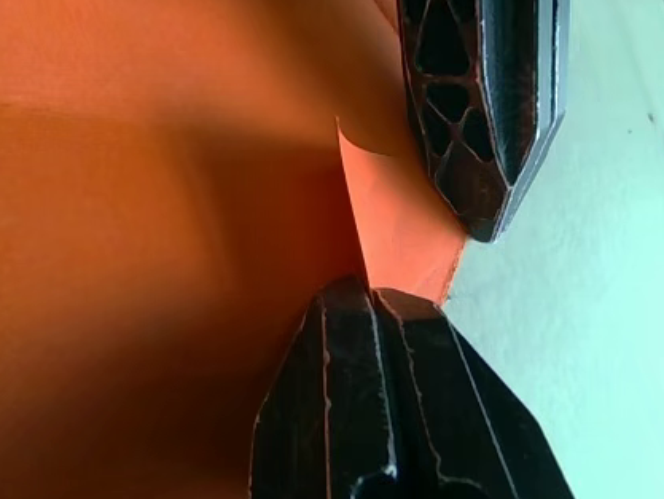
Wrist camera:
How far back from the lens is the surface at x=456, y=333?
[A] 12.7 centimetres [B] 21.0 centimetres [C] 7.7 centimetres [D] 34.5 centimetres

[C]

Need depth of the surface at x=414, y=456 from the camera.
[A] 6.4 centimetres [B] 3.6 centimetres [C] 2.0 centimetres

[A]

which is nearer, the surface at x=268, y=284 or the surface at x=567, y=404
[A] the surface at x=268, y=284 [B] the surface at x=567, y=404

[A]

Next, the distance between the surface at x=268, y=284 and the surface at x=349, y=343.
[A] 2.9 centimetres [B] 1.5 centimetres

[A]

